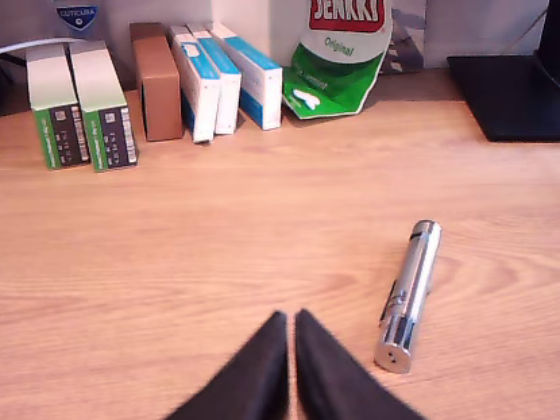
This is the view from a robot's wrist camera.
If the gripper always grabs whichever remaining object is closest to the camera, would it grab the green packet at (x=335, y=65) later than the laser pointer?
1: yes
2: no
1: yes
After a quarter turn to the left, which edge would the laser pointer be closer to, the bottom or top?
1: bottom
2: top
2: top
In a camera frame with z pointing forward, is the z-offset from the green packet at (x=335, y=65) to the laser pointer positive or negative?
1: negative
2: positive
1: negative
